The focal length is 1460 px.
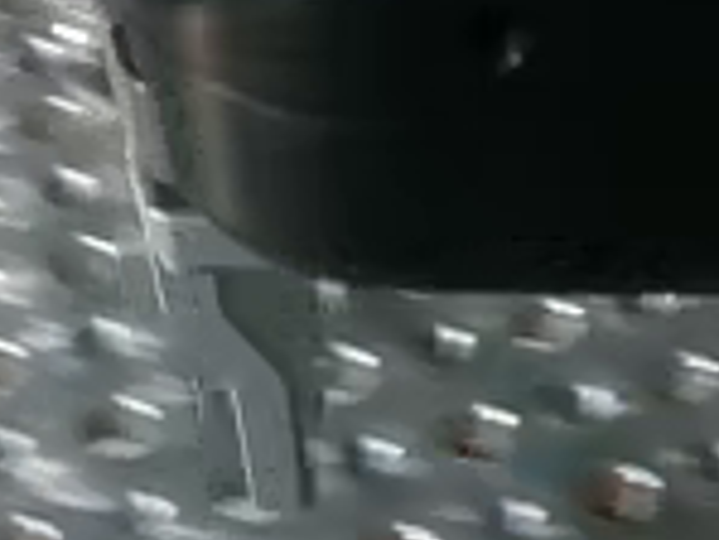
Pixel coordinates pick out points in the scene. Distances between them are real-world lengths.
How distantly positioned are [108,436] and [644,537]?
6.8cm

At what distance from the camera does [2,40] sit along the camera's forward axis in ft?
0.761

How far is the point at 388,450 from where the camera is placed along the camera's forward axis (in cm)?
18.2

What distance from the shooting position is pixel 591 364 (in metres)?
0.189

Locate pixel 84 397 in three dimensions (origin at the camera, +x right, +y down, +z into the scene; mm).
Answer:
(-35, 16, 188)

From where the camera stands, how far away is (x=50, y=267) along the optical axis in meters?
0.203

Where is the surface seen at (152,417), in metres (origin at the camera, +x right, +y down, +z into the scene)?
(-0.026, 0.019, 0.186)

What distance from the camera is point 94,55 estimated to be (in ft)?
0.751

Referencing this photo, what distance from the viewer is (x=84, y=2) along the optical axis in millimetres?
236

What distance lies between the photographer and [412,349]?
0.192 meters

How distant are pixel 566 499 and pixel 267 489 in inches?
1.51

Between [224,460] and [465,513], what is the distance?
3.1cm

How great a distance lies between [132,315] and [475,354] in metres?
0.046

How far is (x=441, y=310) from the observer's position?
0.195m

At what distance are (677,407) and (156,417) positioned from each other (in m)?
0.066

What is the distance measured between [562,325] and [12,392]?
0.071 meters

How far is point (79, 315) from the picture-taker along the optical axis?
0.197 meters

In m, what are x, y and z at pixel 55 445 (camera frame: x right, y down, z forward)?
(-0.038, 0.022, 0.184)
